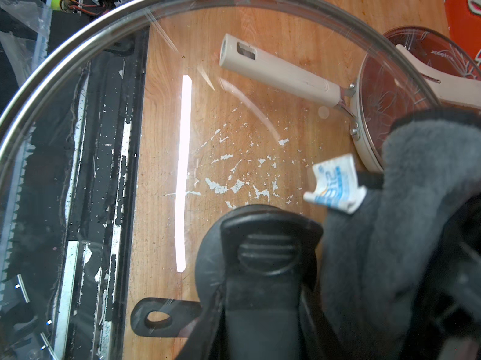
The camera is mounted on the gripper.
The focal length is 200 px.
To reach the grey cloth at 440,155, which way would the cream-white bar handle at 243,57 need to slide across the image, right or left?
Options: right | left
Answer: right
Is the cream-white bar handle at a smaller or larger distance from the camera than the grey cloth at 440,155? Say closer or farther.
Options: farther | closer
Answer: farther
quick one: in the image, would the cream-white bar handle go down or up to get to the grey cloth at 440,155?
Options: up | down
Answer: down
